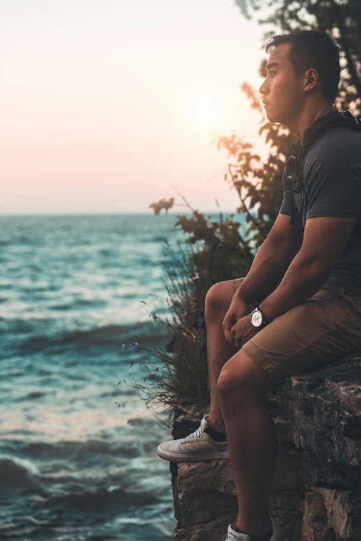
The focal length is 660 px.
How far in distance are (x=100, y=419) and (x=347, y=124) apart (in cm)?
749

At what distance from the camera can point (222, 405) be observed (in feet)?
11.0

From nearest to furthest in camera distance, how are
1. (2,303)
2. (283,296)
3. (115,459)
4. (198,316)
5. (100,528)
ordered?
(283,296) < (198,316) < (100,528) < (115,459) < (2,303)

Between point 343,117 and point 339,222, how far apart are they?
0.66 m

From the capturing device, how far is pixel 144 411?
30.1ft

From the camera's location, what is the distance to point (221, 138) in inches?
266

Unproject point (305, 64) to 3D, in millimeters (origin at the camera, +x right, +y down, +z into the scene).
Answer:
(675, -1112, 3436)

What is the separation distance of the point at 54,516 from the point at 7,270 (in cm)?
2699

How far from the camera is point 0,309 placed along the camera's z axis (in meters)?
19.3

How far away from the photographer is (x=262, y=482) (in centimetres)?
339

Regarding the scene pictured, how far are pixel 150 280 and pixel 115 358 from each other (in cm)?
1275

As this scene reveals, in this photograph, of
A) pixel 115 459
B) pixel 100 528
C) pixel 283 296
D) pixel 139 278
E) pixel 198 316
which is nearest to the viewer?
pixel 283 296

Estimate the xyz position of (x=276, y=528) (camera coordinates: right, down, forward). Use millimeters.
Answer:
(503, 1338, 3574)

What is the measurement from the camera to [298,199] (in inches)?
137

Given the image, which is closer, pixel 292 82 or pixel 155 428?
pixel 292 82

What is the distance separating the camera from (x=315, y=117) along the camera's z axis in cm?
348

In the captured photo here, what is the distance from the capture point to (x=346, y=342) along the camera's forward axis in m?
3.36

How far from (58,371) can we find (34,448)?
151 inches

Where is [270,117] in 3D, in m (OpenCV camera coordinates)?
(0.50, -0.85, 3.56)

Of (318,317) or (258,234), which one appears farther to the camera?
(258,234)

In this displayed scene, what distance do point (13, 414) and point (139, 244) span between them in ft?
155

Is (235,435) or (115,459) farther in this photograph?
(115,459)

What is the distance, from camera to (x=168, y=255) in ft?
22.8
